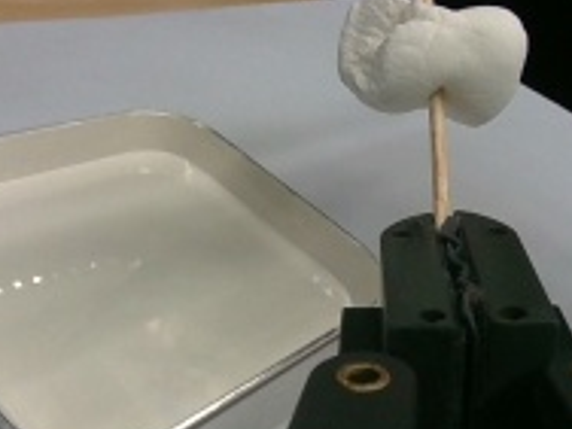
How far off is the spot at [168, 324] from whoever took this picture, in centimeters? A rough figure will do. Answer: 24 cm
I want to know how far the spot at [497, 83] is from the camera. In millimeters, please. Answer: 101 mm
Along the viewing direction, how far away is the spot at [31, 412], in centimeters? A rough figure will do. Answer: 20 cm
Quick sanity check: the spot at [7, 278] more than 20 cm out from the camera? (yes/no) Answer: Yes
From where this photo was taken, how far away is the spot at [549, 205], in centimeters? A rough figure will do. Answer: 39 cm
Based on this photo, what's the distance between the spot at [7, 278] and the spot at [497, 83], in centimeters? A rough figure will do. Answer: 20 cm
